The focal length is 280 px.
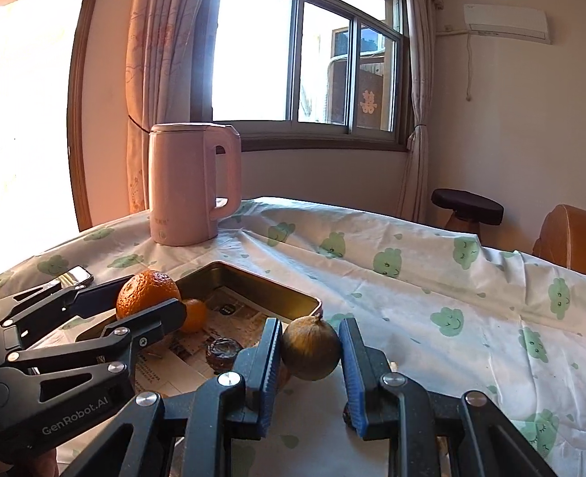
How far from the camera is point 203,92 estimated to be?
1.06 m

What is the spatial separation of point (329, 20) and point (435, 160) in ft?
5.04

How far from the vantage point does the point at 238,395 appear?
72 millimetres

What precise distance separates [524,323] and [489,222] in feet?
5.68

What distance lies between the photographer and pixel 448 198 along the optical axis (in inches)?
69.21

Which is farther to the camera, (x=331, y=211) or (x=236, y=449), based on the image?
(x=331, y=211)

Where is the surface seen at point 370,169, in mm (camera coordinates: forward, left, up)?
(1935, -564, 507)

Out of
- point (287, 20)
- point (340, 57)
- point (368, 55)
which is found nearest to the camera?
point (287, 20)

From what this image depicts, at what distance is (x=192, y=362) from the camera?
22.9 centimetres

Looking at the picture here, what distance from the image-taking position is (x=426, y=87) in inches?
72.41

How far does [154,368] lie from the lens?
0.21m

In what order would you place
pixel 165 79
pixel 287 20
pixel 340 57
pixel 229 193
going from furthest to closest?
pixel 340 57 > pixel 287 20 > pixel 165 79 > pixel 229 193

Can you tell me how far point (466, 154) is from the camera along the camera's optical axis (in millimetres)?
1995

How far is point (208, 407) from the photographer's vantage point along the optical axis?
63mm

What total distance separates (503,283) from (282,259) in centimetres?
33.0

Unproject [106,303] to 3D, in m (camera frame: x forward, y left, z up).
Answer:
(0.151, 0.126, -0.041)

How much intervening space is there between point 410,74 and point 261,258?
227.0 cm

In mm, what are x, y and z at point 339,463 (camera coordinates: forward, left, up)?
(142, -30, -154)

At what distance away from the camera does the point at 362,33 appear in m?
1.62

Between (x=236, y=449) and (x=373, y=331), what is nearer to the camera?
(x=236, y=449)

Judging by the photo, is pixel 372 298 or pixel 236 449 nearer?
pixel 236 449

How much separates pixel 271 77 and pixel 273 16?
395 mm

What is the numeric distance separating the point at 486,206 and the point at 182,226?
6.413 feet
